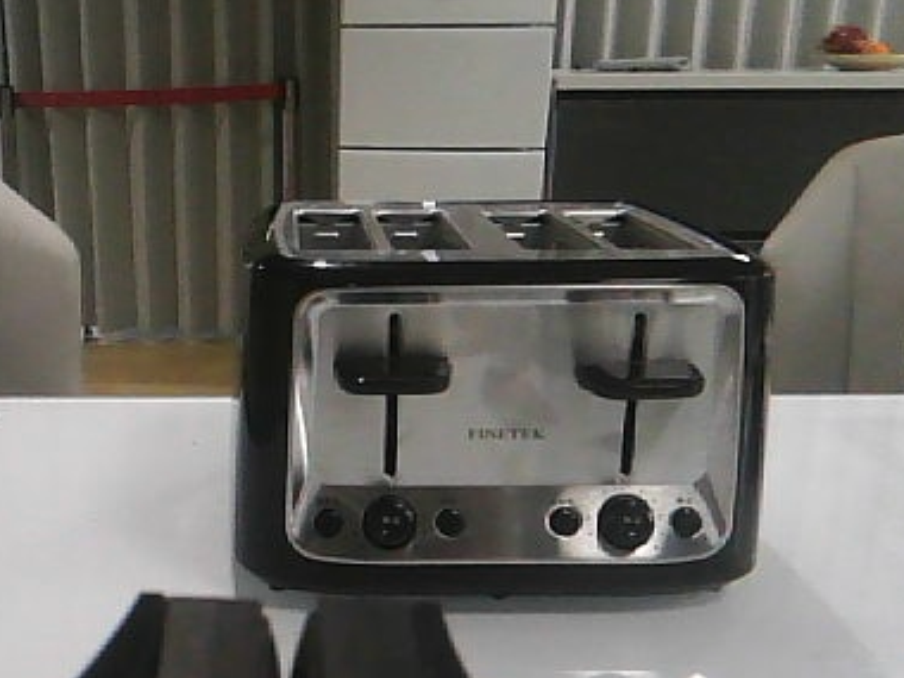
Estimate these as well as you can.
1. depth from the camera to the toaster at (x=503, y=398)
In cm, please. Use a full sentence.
The z-distance from the camera to the toaster at (x=503, y=398) is 56.0 centimetres.
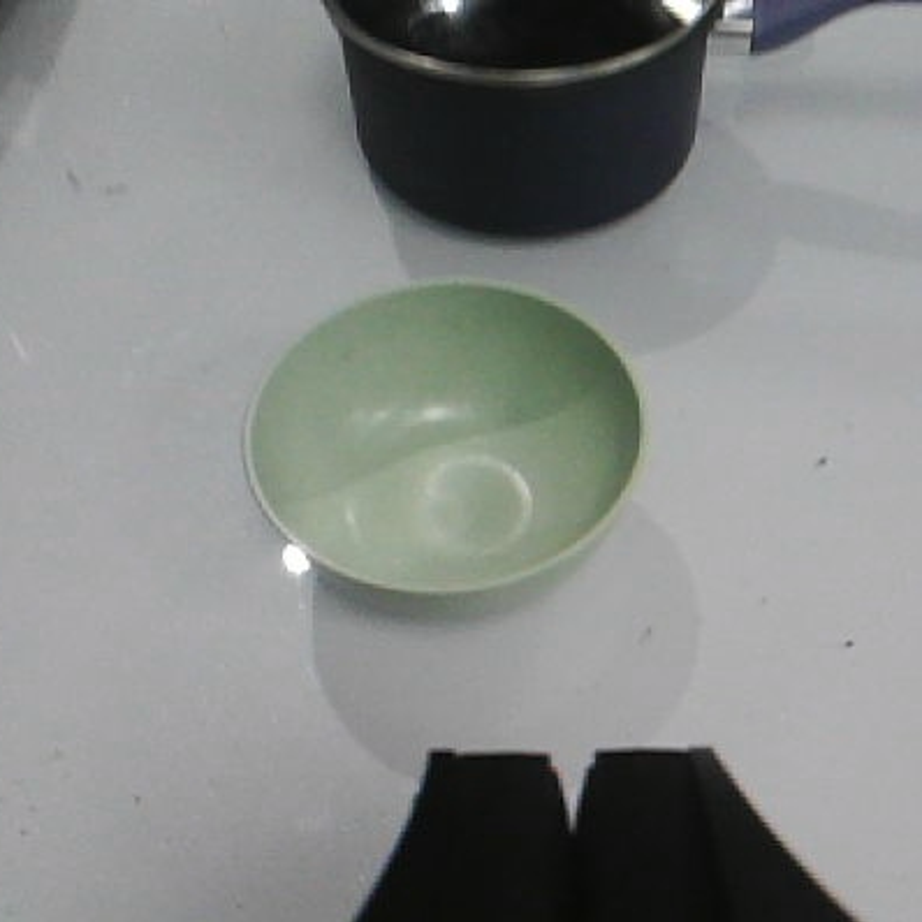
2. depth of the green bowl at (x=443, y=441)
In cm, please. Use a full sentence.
The z-distance from the camera to the green bowl at (x=443, y=441) is 45.6 centimetres.
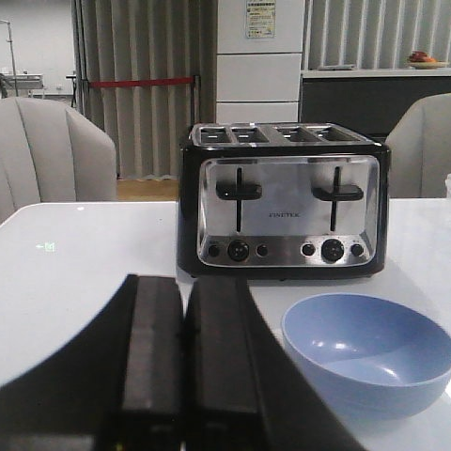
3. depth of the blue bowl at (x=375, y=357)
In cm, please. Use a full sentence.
The z-distance from the camera to the blue bowl at (x=375, y=357) is 42.4 centimetres.
